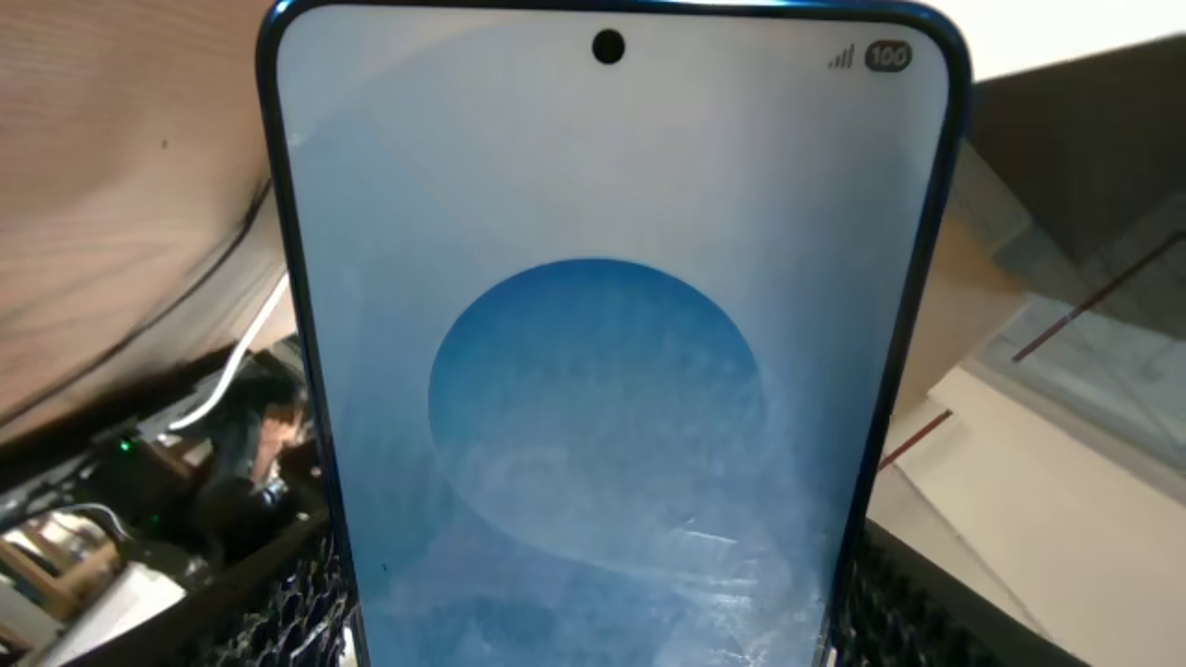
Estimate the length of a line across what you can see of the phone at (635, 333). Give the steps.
Real size ~ 7.4 cm
Endpoints: (302, 333), (908, 333)
Size in pixels = 908 - 302 = 606 px
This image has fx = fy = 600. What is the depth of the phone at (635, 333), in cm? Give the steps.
Distance from the camera = focal length * real size / size in pixels = 600 * 7.4 / 606 = 7.3 cm
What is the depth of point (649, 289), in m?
0.071
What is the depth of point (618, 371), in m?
0.075
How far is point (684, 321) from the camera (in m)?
0.072
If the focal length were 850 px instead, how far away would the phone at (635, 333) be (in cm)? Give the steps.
Distance from the camera = focal length * real size / size in pixels = 850 * 7.4 / 606 = 10.4 cm
